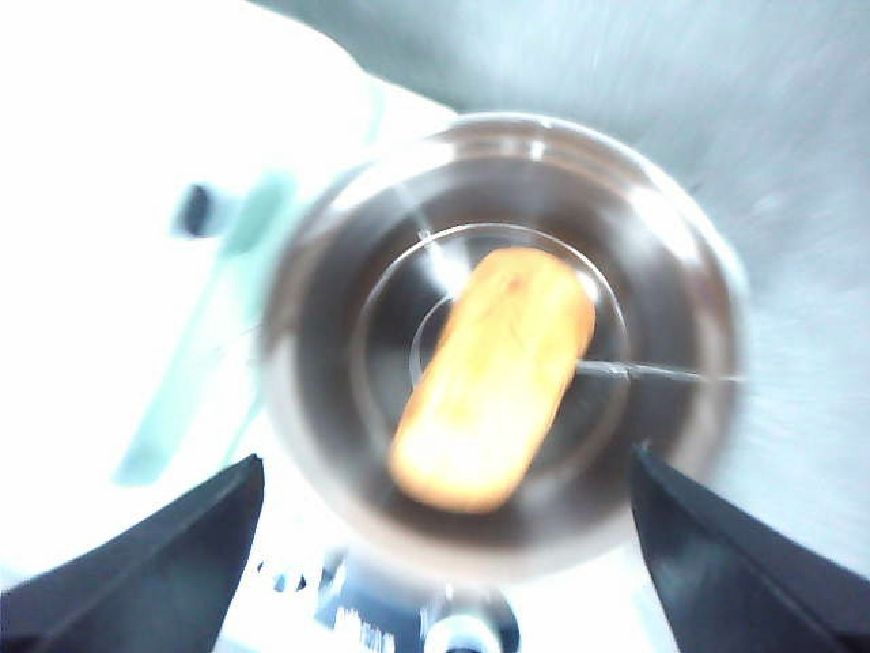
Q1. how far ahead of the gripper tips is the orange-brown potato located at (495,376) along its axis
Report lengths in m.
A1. Something like 0.072 m.

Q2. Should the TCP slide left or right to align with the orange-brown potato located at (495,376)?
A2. I'd say right.

